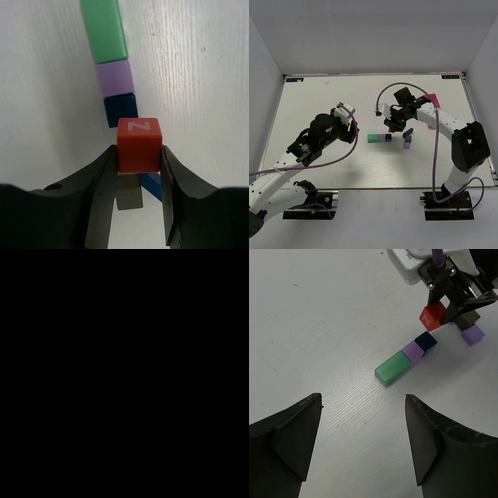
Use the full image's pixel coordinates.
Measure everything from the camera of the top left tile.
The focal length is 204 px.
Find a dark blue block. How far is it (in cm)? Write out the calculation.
Location: (120, 108)
Edges: (105, 113), (137, 107)
Apparent size = √((137 − 105)² + (113 − 107)²) = 33 px
Actual size ≈ 3.0 cm
Distance = focal length × actual size / apparent size = 204 × 3.0 / 33 = 18.5 cm
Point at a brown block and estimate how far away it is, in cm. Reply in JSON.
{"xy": [128, 197], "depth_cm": 22.4}
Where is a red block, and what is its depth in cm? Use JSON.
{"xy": [139, 146], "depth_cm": 13.5}
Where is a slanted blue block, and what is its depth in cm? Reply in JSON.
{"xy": [151, 186], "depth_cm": 22.1}
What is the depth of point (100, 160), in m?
0.111
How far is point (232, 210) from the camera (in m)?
0.033
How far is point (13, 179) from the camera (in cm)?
24.0
